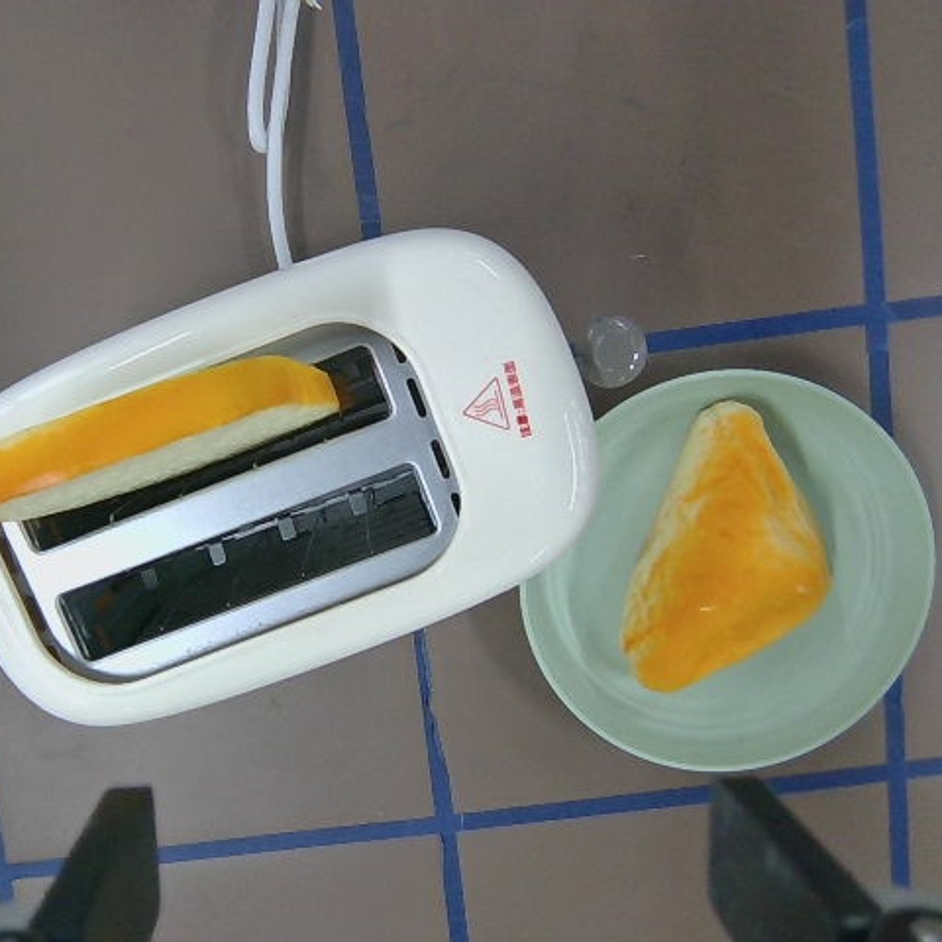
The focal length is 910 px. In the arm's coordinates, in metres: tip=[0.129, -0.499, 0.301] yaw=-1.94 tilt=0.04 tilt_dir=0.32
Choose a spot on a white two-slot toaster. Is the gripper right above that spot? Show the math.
White two-slot toaster: pixel (513, 491)
Where the gripper would land: (407, 609)
Error right in the picture ≈ 0.035 m
Error up in the picture ≈ 0.039 m
Picture right, in the arm's axes = (cos(yaw), sin(yaw)) = (cos(-1.94), sin(-1.94)) = (-0.361, -0.933)
Picture up, in the arm's axes = (-sin(yaw), cos(yaw)) = (0.933, -0.361)
Move = error right × picture right + error up × picture up = 0.035 × (-0.361, -0.933) + 0.039 × (0.933, -0.361) = (0.024, -0.047) m
New position = tip + move = (0.129, -0.499) + (0.024, -0.047) = (0.153, -0.546) m
Distance to move = √(0.024² + (-0.047)²) = 0.053 m
Lined up (within 0.02 m)? 0.053 ≥ 0.02, so no
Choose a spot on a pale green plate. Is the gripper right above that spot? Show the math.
Pale green plate: pixel (866, 707)
Where the gripper would land: (407, 609)
Error right in the picture ≈ 0.228 m
Error up in the picture ≈ -0.085 m
Picture right, in the arm's axes = (cos(yaw), sin(yaw)) = (cos(-1.94), sin(-1.94)) = (-0.361, -0.933)
Picture up, in the arm's axes = (-sin(yaw), cos(yaw)) = (0.933, -0.361)
Move = error right × picture right + error up × picture up = 0.228 × (-0.361, -0.933) + (-0.085) × (0.933, -0.361) = (-0.162, -0.182) m
New position = tip + move = (0.129, -0.499) + (-0.162, -0.182) = (-0.033, -0.681) m
Distance to move = √((-0.162)² + (-0.182)²) = 0.244 m
Lined up (within 0.02 m)? 0.244 ≥ 0.02, so no
